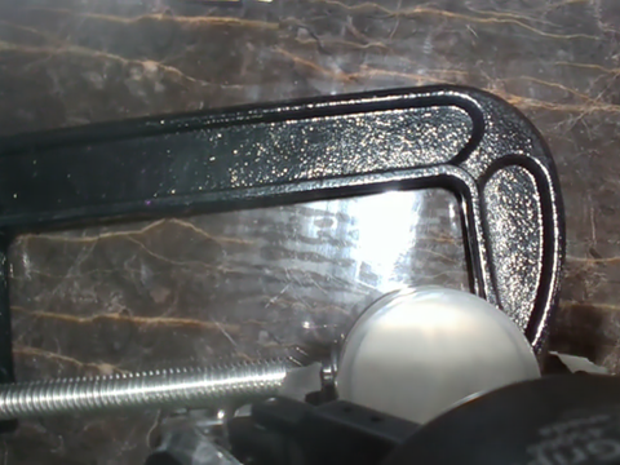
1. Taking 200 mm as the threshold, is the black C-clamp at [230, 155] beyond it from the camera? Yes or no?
Yes.
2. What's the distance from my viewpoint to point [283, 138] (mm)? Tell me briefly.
About 271 mm.
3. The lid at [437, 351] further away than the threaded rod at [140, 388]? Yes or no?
No.
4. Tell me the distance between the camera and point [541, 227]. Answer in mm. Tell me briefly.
Looks like 255 mm.
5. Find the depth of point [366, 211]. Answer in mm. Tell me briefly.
276 mm.
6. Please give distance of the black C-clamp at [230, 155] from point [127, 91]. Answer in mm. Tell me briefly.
About 64 mm.
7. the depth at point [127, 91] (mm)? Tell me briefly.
Looks like 288 mm.
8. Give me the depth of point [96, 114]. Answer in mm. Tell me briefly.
Roughly 288 mm from the viewpoint.
